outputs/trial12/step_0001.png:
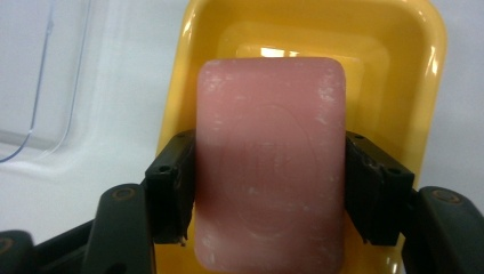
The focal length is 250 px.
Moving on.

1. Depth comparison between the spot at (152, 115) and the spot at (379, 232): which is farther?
The spot at (152, 115)
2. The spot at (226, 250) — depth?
Approx. 7.5cm
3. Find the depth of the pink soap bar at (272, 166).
Approx. 7.3cm
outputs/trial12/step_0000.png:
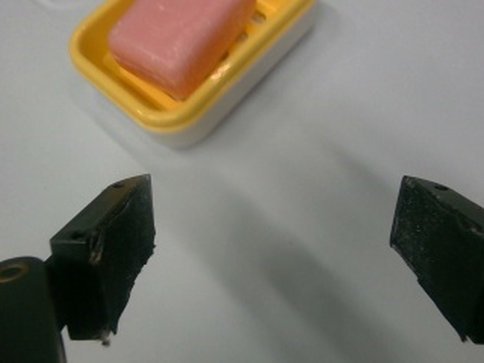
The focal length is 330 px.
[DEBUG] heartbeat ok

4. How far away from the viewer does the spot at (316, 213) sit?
Approx. 17.3cm
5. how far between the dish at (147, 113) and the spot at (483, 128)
Approx. 17.9cm
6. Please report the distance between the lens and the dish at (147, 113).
Approx. 16.0cm
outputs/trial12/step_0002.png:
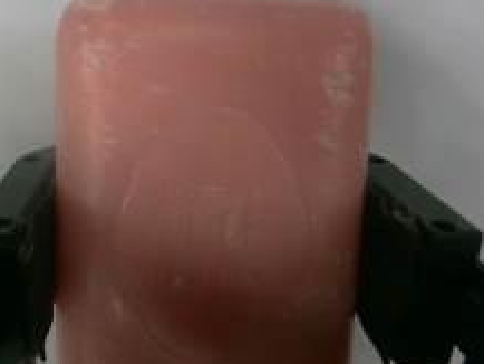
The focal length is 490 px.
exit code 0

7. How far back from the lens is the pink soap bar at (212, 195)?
Approx. 6.9cm
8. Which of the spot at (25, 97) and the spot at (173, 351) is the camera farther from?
The spot at (25, 97)
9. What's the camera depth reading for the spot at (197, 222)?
Approx. 6.9cm
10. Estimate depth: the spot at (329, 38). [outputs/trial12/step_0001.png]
Approx. 10.8cm
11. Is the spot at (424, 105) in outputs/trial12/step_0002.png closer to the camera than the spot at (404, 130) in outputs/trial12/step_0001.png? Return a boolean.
False
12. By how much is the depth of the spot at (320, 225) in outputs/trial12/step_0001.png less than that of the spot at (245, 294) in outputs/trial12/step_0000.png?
9.0cm
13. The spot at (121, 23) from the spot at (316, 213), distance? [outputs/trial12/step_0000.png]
Approx. 14.5cm
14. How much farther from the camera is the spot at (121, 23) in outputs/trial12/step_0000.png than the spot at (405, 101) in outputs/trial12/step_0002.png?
4.8cm
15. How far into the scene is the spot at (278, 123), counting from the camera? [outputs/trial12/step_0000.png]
Approx. 19.2cm
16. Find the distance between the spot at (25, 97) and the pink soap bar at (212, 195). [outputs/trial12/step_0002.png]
Approx. 6.0cm
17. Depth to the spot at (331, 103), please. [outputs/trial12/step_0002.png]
Approx. 7.2cm
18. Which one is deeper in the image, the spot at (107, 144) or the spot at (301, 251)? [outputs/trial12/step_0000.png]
The spot at (107, 144)
